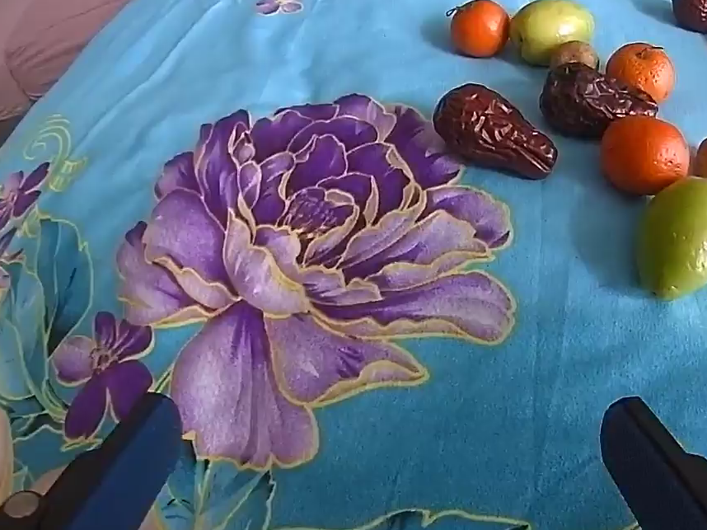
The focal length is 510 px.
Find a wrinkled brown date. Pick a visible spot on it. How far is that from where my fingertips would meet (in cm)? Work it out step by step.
Where the fingertips would meet: at (386, 380), depth ≈ 13.1 cm
Wrinkled brown date: at (481, 123), depth ≈ 20.0 cm
Forward = object depth − fingertip depth = 20.0 − 13.1 = 6.9 cm
Right of the fingertips ≈ 3.9 cm
Down from the fingertips ≈ -8.6 cm
Distance = √(forward² + right² + down²) = √(6.9² + 3.9² + (-8.6)²) = 11.7 cm
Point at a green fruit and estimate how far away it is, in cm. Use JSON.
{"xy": [691, 220], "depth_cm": 15.4}
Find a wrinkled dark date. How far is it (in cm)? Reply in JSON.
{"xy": [582, 100], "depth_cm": 20.4}
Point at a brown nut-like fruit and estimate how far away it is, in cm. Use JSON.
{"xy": [700, 11], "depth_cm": 25.3}
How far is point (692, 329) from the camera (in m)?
0.156
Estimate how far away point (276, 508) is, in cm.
14.4
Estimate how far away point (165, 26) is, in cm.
36.2
